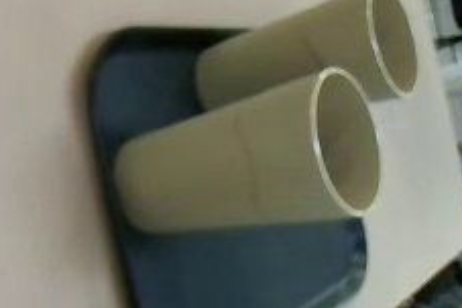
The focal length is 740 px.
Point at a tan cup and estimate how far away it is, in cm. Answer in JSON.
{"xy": [287, 154], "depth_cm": 39.2}
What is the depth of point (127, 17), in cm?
51.3
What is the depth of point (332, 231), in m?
0.72
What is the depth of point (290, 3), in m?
0.74
